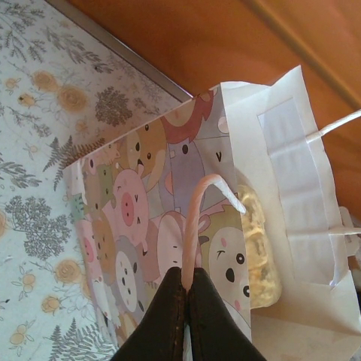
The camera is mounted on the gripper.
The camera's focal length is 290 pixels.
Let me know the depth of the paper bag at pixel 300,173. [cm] I'd estimate 22.0 centimetres.
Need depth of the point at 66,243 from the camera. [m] The camera is 0.362 metres from the point at 66,243.
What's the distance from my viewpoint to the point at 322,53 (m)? It's about 0.403 metres away.
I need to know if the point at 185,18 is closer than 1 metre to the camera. yep
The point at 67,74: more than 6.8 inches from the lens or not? yep
